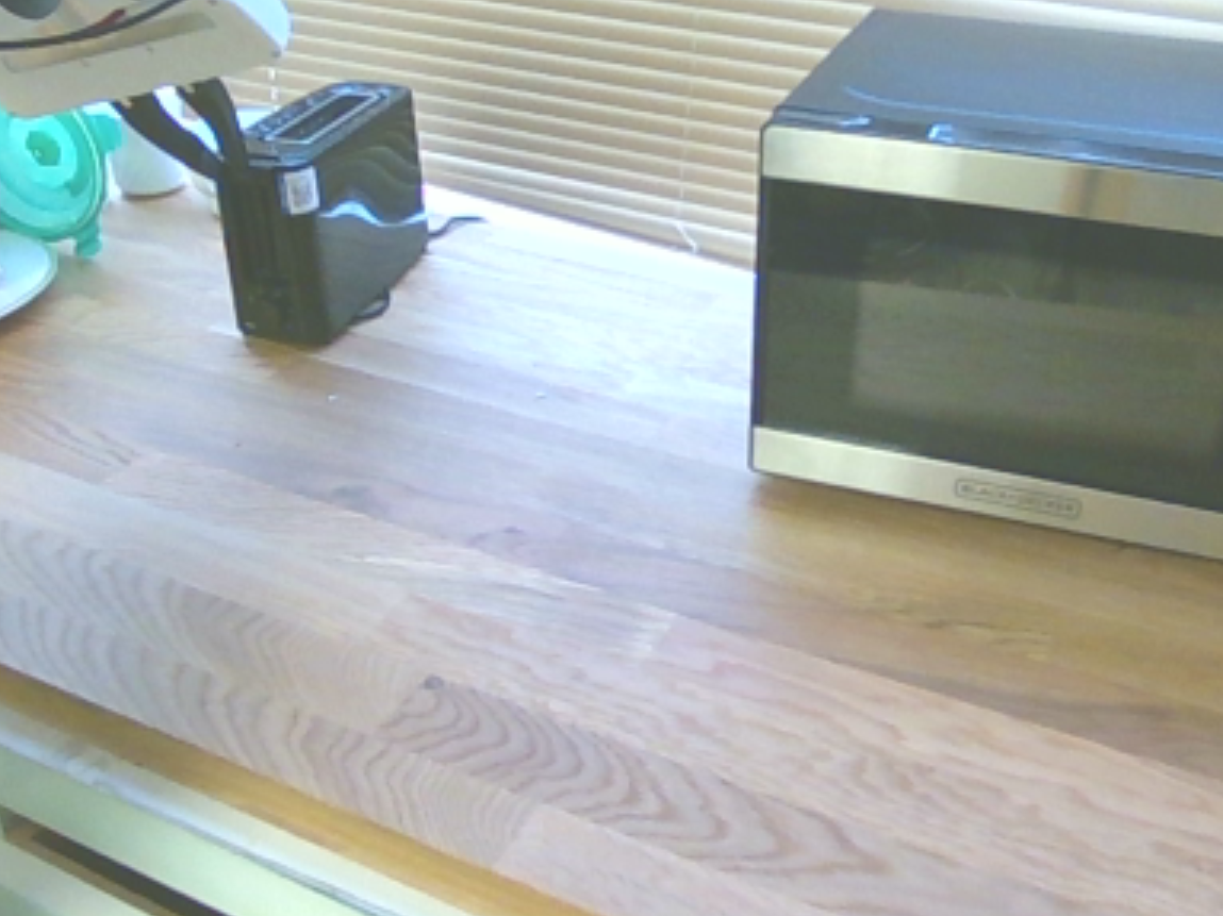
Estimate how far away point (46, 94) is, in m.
0.803
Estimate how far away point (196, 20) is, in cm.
76.6
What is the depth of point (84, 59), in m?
0.781
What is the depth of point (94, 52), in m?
0.778
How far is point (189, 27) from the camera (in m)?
0.766
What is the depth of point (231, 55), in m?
0.787
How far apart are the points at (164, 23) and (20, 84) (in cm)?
11.0
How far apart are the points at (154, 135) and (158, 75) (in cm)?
6.6
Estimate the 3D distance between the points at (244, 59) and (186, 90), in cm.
5.7
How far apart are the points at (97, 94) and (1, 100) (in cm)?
6.0
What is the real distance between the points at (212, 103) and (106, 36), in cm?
7.7
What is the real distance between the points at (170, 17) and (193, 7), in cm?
1.7
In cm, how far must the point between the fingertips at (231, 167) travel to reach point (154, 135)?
6.0
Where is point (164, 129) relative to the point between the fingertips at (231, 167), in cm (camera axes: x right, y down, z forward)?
-2.5, -1.6, -5.3
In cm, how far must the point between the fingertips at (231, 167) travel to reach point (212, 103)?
7.6
